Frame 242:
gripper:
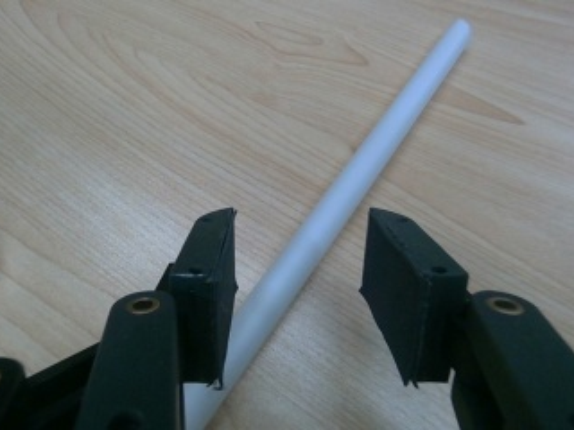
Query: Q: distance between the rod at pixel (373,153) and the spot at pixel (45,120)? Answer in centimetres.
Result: 13.9cm
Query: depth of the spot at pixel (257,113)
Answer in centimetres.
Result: 16.7cm
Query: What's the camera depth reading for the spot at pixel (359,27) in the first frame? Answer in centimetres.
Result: 19.6cm
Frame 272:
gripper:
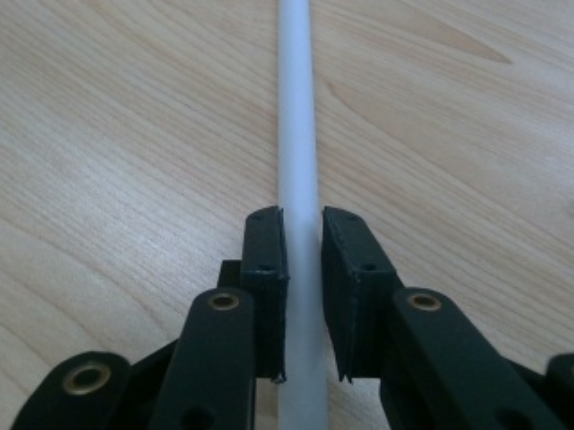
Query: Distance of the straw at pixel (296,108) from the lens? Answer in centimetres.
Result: 13.0cm
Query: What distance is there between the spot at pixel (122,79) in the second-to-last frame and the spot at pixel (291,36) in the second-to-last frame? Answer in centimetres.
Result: 8.3cm
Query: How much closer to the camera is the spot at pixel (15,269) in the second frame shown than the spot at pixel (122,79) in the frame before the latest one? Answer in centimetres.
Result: 7.0cm
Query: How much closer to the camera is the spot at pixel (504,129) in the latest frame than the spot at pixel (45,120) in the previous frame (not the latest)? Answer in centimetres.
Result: 2.2cm
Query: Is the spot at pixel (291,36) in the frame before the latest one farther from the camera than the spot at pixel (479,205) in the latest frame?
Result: Yes
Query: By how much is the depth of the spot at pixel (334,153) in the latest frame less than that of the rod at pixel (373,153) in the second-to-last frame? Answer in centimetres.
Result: 2.1cm
